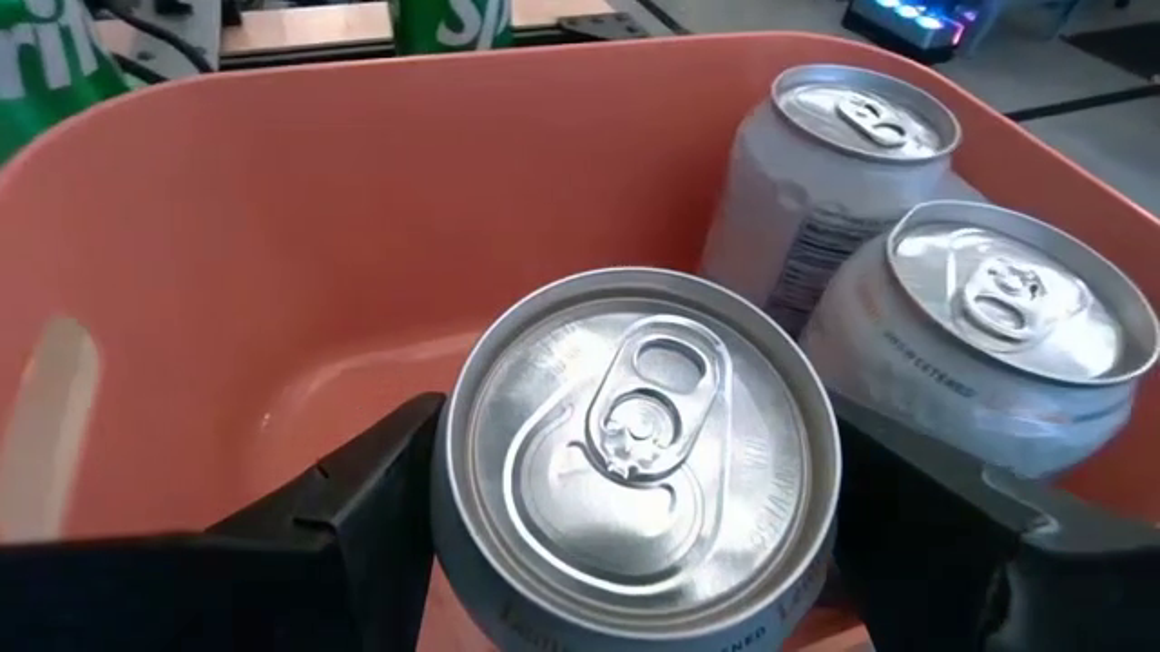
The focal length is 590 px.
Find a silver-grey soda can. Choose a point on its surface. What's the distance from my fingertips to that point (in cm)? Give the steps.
Where the fingertips would meet: pixel (635, 426), depth ~ 10.9 cm
Silver-grey soda can: pixel (635, 497), depth ~ 8.0 cm
Ahead = object depth - fingertip depth = 8.0 - 10.9 = -2.9 cm
Right of the fingertips ~ -0.3 cm
Down from the fingertips ~ 0.5 cm
Distance = sqrt(ahead**2 + right**2 + down**2) = sqrt((-2.9)**2 + (-0.3)**2 + 0.5**2) = 3.0 cm
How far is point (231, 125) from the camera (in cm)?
17.9
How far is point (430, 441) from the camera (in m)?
0.090
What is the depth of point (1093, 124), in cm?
227.1
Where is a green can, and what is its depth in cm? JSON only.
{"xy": [62, 75], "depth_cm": 25.6}
